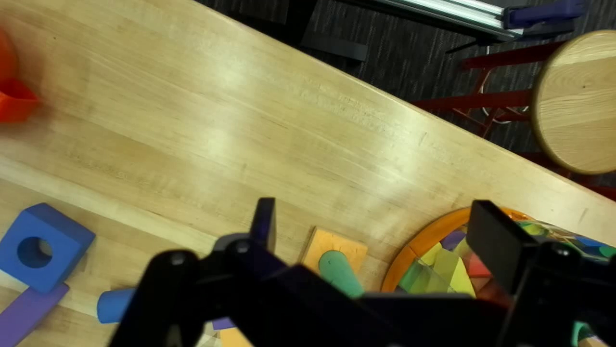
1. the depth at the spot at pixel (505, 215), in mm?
about 138 millimeters
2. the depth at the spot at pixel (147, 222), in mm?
about 454 millimeters
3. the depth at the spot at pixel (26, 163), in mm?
about 429 millimeters
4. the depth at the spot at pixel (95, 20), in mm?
about 412 millimeters
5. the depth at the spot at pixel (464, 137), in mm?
about 479 millimeters
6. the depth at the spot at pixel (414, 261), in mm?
about 450 millimeters
